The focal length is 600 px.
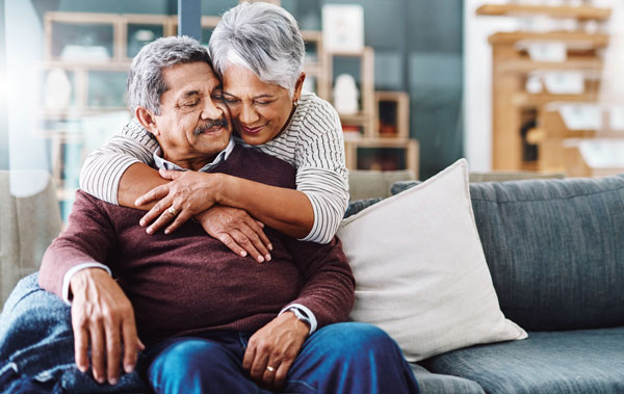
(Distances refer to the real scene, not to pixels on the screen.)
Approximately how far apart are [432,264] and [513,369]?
32cm

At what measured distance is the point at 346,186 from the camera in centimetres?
147

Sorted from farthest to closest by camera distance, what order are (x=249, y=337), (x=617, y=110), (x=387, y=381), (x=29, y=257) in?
(x=617, y=110), (x=29, y=257), (x=249, y=337), (x=387, y=381)

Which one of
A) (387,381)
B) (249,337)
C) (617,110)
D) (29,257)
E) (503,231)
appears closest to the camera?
(387,381)

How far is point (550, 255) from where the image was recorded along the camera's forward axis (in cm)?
170

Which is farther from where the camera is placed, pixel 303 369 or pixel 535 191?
pixel 535 191

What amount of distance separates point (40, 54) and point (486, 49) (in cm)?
418

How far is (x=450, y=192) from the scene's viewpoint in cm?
160

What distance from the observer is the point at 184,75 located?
1.40m

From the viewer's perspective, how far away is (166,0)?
4887 mm

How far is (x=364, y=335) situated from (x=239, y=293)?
30 cm

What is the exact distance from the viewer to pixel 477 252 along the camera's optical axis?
1.58 meters

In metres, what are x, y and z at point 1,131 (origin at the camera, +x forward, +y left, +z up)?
(2.45, 1.27, 0.27)

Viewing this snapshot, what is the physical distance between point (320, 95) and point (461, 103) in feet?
4.73

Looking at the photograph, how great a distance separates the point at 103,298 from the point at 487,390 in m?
0.81

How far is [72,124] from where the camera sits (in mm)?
3760

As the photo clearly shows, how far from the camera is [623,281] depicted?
5.63ft

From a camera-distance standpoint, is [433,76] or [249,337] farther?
[433,76]

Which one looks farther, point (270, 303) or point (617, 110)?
point (617, 110)

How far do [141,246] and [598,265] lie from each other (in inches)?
49.5

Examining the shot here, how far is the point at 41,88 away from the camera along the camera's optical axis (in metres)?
3.88

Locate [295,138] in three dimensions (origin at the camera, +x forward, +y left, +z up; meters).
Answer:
(1.49, 0.04, 0.14)

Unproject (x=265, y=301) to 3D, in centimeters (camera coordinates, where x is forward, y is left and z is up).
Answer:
(129, 10, -23)
